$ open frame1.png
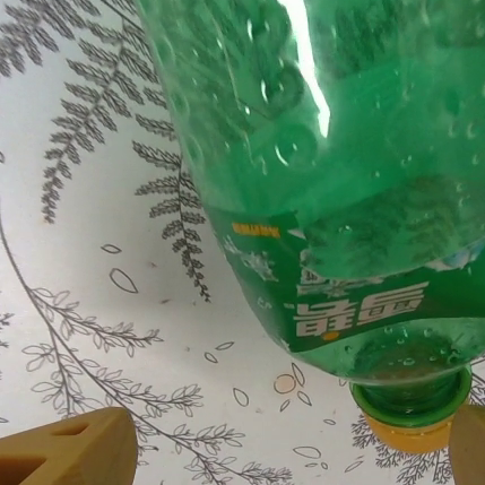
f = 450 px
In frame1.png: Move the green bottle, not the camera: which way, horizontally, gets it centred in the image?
Left.
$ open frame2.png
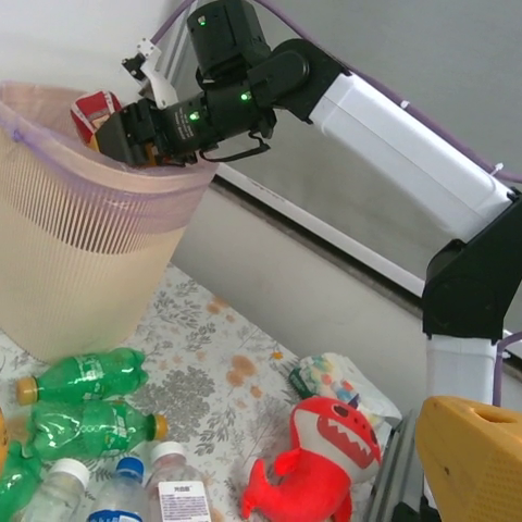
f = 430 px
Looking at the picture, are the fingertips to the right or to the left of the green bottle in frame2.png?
Right.
